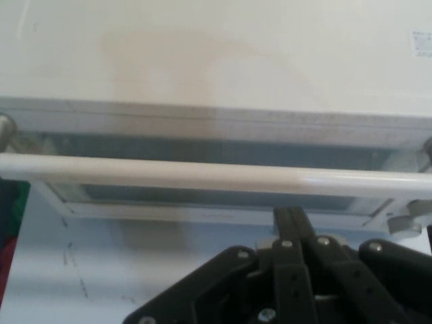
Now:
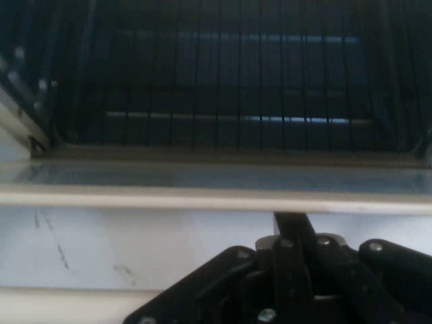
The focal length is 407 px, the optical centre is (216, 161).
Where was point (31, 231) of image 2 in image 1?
[61, 268]
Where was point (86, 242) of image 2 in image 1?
[102, 277]
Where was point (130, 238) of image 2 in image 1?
[135, 275]
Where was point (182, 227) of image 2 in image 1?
[174, 267]
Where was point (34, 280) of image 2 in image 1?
[62, 305]
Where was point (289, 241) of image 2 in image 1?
on the gripper
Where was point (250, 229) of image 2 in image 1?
hidden
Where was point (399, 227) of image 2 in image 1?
hidden
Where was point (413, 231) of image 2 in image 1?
hidden
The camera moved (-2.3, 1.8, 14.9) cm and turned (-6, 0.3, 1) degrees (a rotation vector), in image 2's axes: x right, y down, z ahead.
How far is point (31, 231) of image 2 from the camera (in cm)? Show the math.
Same point in image 1: (61, 268)
Lens distortion: small
Corrected for the turn = (61, 268) rotated by (6, -0.3, -1) degrees = (63, 226)
Disparity in x = 63 − 31 = 32 px
Pixels from centre = 63 − 216 = -153 px
Depth = (focal length × move right − pixels from centre × move ahead) / disparity = (407 × (-2.3) − (-153) × 14.9) / 32 = (-936.1 − (-2279.7)) / 32 = 1343.6 / 32 = 42.0 cm
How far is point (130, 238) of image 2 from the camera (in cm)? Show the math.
Same point in image 1: (135, 275)
Lens distortion: small
Corrected for the turn = (135, 275) rotated by (6, -0.3, -1) degrees = (136, 232)
Disparity in x = 136 − 130 = 6 px, too small to triangulate
Estimated depth ≈ 42.2 cm
